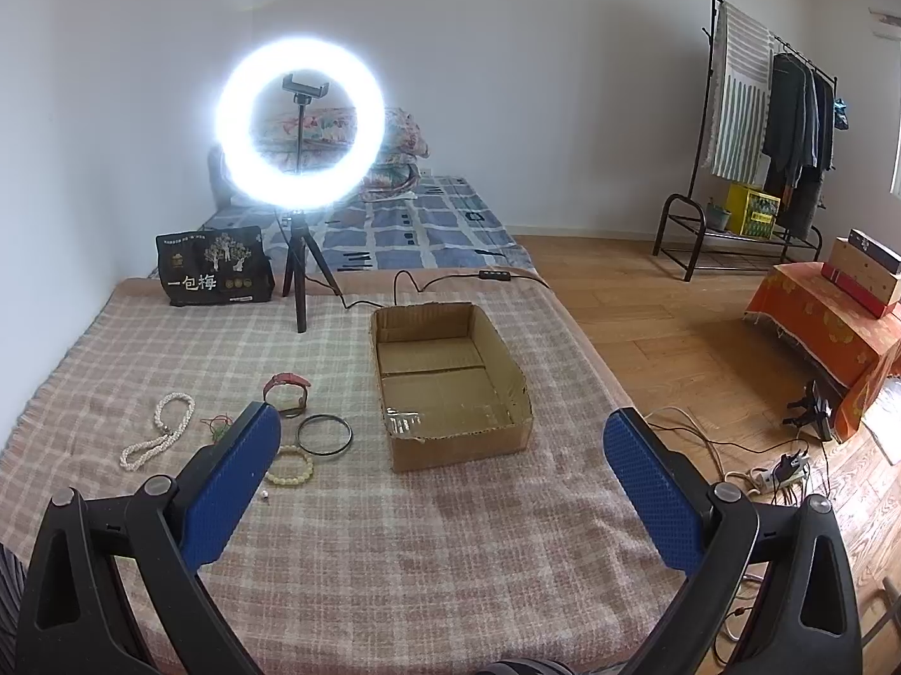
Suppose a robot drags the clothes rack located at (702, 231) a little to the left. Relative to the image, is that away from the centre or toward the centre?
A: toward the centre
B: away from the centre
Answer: A
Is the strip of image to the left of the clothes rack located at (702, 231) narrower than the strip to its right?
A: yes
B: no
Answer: B
